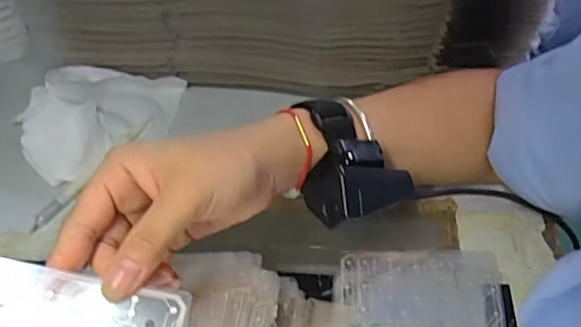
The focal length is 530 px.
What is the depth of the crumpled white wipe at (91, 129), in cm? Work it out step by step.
Opposite edges: (19, 117), (175, 117)
Physical size ≈ 13.8 cm
Apparent size = 175 - 19 = 156 px
Distance = focal length * physical size / apparent size = 530 * 13.8 / 156 = 46.9 cm
